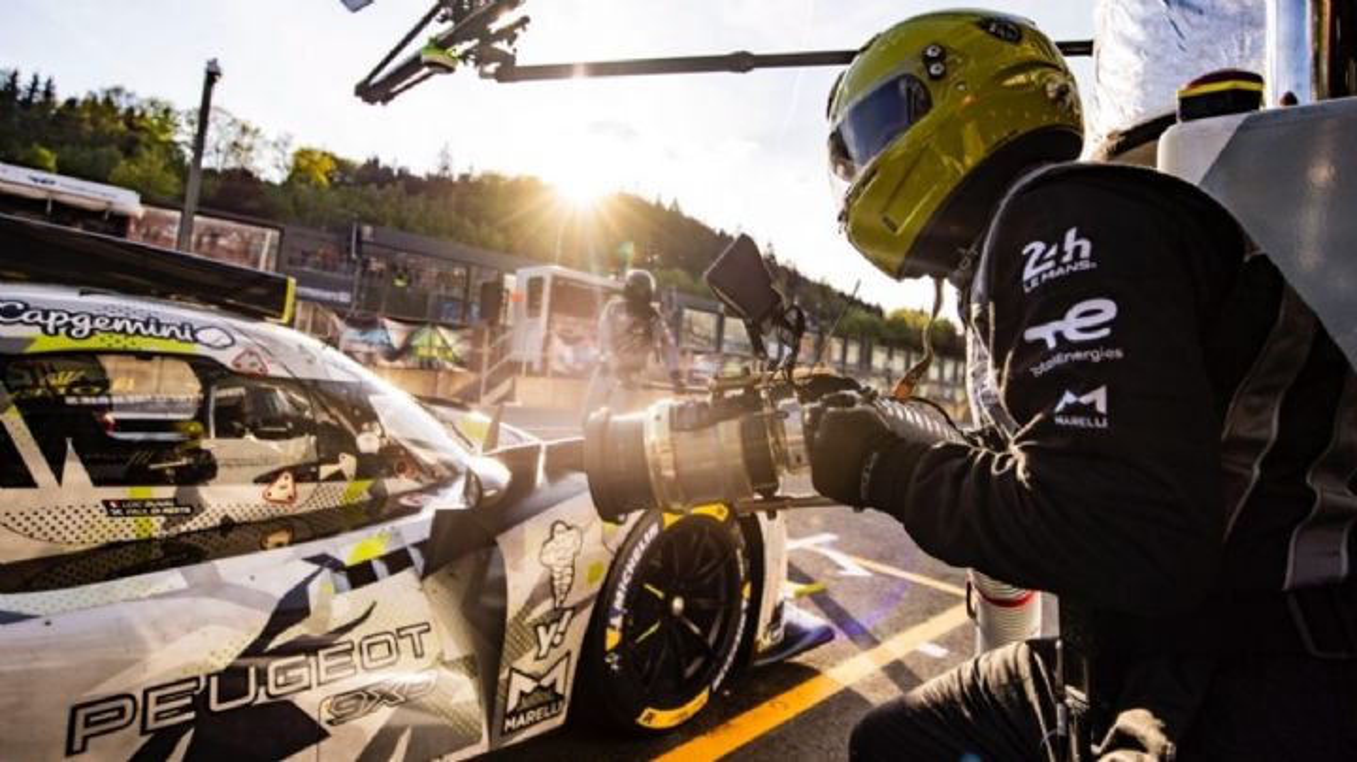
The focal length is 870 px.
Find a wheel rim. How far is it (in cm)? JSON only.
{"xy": [683, 612], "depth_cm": 243.7}
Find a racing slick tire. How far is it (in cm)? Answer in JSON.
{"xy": [668, 619], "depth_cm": 240.9}
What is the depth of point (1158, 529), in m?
1.055
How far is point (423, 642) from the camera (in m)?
1.866
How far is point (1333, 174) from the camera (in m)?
1.130
